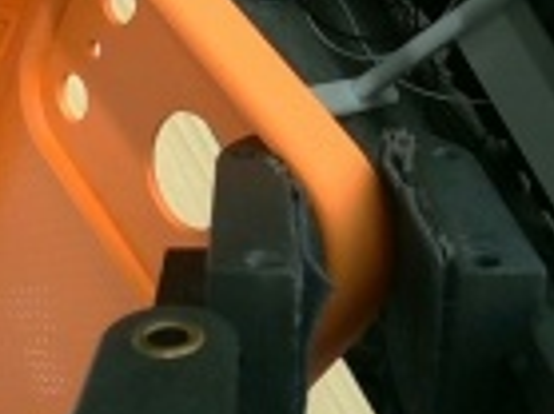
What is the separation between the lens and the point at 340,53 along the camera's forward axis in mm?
1735

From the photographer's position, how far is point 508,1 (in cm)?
148.6

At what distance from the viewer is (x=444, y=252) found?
78 mm

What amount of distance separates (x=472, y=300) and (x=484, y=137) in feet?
6.067

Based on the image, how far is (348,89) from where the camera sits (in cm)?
164.3

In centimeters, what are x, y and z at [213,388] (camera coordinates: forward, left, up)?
(6.5, 0.5, -1.3)

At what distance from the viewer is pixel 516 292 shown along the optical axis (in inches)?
2.95

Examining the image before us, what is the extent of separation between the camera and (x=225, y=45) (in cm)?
9.6

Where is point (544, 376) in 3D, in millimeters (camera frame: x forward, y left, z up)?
(68, -21, -13)

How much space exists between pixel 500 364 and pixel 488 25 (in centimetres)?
152.9

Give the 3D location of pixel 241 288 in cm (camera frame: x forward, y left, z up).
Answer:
(7.5, 0.3, -0.7)

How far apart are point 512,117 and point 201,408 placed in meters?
1.556

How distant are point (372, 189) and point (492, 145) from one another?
1.845 m

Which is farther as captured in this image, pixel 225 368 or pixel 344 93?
pixel 344 93

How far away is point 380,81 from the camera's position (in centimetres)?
164.1

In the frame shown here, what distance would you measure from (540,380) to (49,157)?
10.4 centimetres

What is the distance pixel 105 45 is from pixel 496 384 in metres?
0.080

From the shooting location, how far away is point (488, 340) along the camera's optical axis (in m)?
0.076

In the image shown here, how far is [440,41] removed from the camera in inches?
61.32
